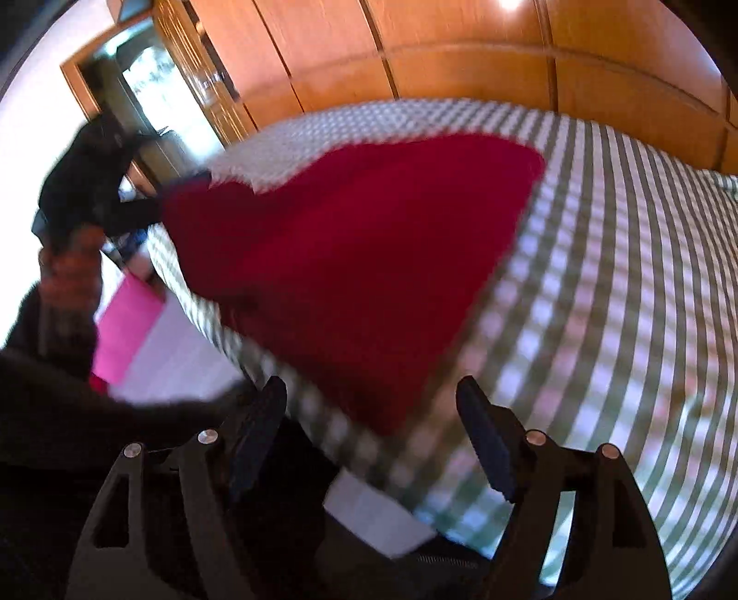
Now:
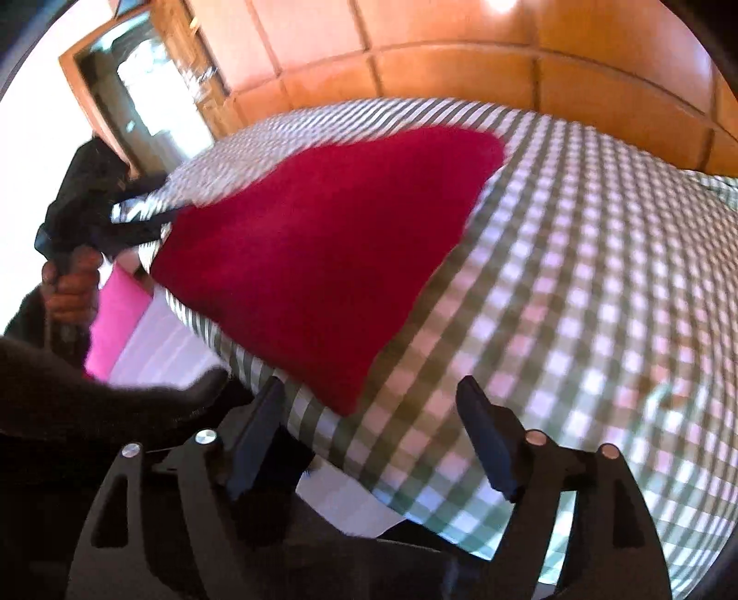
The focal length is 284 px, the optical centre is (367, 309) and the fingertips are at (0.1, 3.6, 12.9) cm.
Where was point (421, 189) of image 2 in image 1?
[458, 198]
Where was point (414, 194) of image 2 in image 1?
[451, 203]
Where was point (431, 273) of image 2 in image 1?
[479, 286]
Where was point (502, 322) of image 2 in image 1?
[545, 337]
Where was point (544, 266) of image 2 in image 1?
[582, 278]
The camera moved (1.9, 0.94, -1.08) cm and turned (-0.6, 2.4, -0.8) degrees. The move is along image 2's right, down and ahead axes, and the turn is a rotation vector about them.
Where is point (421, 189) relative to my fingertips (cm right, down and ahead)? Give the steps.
Match in image 1: (458, 198)
Lens distortion: too large to triangulate
Depth ~ 21.8 cm
Right of the camera ~ 4.5 cm
Down from the camera ~ -9.9 cm
From the fingertips = (right, down, depth) - fingertips = (4.5, -9.9, 21.8) - (0.1, 3.6, 12.9) = (4.4, -13.5, 8.9) cm
Between the fingers? no
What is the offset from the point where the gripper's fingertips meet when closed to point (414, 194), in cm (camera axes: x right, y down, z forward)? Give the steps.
Match in image 1: (451, 203)
Lens distortion: too large to triangulate
Depth ~ 21.6 cm
Right of the camera ~ 3.8 cm
Down from the camera ~ -9.4 cm
From the fingertips = (right, down, depth) - fingertips = (3.8, -9.4, 21.6) - (0.1, 3.6, 12.9) = (3.7, -13.0, 8.7) cm
Between the fingers? no
